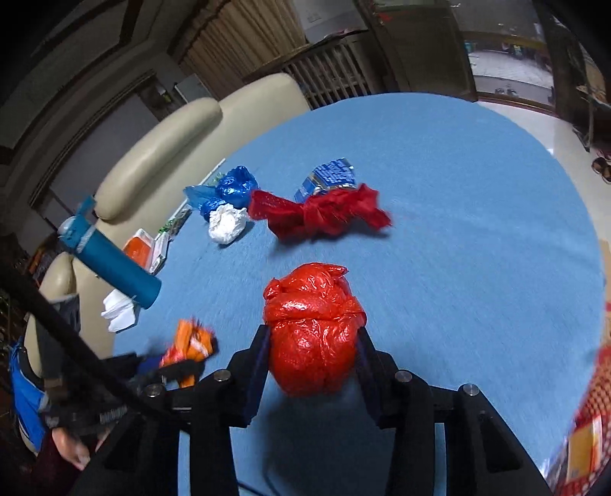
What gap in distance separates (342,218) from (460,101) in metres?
0.379

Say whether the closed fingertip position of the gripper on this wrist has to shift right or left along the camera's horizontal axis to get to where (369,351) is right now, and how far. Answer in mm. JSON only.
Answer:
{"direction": "right", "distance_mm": 24}

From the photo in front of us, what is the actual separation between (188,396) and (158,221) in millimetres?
712

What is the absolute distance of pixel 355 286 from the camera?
0.588ft

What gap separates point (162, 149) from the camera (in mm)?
519

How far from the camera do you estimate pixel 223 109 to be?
2.054ft

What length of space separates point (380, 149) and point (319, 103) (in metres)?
2.121

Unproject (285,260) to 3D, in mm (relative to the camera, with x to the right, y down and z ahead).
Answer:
(-24, -8, 234)

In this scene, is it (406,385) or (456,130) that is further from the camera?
(456,130)

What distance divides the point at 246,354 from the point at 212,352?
0.141 m

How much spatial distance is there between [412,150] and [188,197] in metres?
0.340

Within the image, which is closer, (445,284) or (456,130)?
(445,284)

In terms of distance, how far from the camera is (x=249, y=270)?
0.824 ft

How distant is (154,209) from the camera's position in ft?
1.924

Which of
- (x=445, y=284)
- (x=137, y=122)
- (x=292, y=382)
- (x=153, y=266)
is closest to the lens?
(x=292, y=382)

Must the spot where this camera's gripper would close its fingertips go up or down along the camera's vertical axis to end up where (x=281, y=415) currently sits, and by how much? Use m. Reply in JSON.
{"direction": "down", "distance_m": 0.067}

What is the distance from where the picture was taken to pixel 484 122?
222mm

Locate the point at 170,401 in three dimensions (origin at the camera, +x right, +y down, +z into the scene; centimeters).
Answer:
(-4.9, 4.8, 6.3)

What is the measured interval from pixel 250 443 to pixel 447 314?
167 mm

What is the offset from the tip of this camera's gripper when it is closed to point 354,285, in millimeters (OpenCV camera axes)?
(34, -23, 51)

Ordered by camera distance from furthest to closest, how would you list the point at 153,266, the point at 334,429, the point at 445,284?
the point at 153,266 → the point at 445,284 → the point at 334,429

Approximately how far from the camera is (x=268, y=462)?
121 mm

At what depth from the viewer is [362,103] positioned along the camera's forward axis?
443 mm

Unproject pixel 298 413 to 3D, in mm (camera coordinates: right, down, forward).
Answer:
(-7, 99, 138)

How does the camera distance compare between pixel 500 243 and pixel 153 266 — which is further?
pixel 153 266

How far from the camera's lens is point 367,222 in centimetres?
19.2

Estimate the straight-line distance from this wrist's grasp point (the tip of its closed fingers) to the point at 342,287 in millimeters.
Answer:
32
